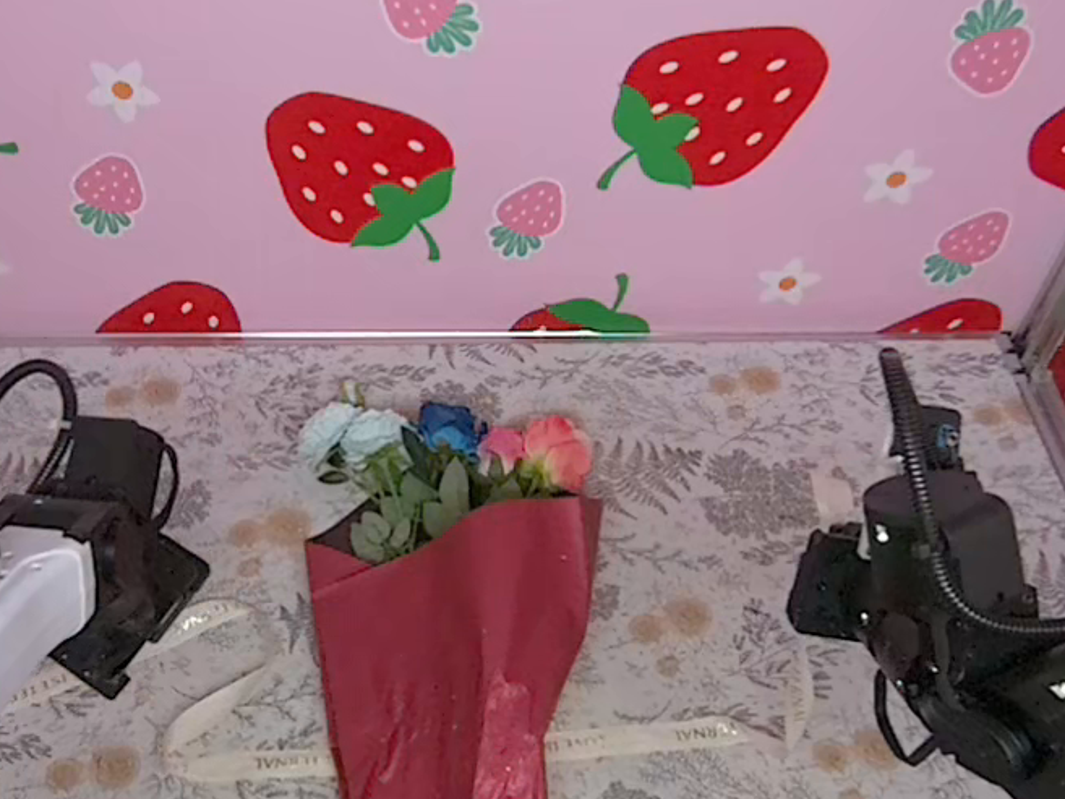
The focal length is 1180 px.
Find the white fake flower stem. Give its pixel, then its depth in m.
(347, 433), 1.089 m
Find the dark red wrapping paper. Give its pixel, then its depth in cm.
(454, 658), 92.8 cm
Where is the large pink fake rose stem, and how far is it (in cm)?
(558, 454), 109.4 cm
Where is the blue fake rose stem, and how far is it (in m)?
(453, 427), 1.080 m
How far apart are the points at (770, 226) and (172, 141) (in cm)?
58.7
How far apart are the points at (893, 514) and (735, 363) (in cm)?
67.2
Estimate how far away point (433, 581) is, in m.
0.967
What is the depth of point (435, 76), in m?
1.050
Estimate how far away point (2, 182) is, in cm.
112.4
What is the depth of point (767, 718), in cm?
96.8
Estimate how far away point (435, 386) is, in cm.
121.4
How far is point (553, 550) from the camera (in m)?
0.969
